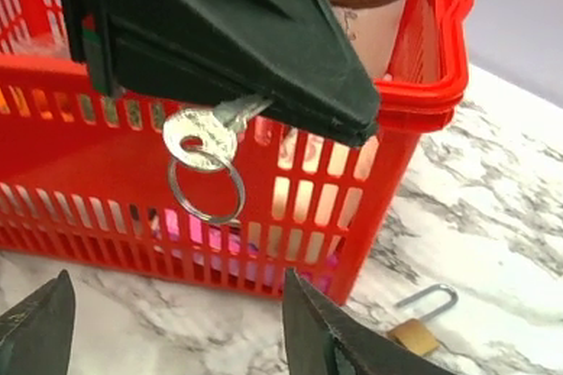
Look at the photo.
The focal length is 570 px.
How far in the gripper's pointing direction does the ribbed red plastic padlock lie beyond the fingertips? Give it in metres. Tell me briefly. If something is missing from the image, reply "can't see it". can't see it
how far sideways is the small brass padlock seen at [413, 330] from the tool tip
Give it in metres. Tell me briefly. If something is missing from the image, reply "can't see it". It's 0.175 metres right.
